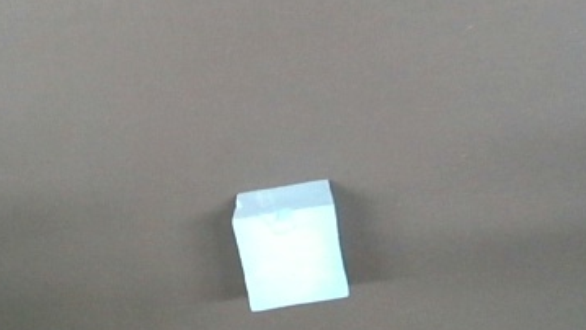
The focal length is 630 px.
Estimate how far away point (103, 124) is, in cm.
41.2
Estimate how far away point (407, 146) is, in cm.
41.8
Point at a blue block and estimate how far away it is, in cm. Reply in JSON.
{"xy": [289, 247], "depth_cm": 36.7}
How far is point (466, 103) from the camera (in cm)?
41.3
